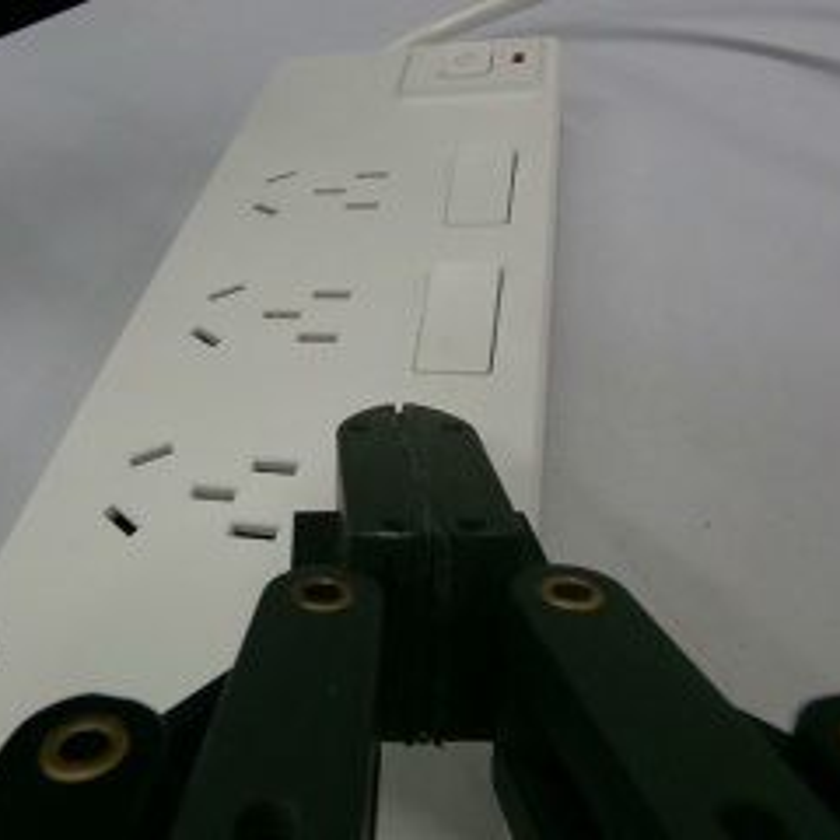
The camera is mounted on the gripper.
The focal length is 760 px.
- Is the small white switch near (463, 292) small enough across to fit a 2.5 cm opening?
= yes
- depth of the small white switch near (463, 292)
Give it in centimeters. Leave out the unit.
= 14.5
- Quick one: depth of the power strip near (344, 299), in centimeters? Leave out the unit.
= 15.2
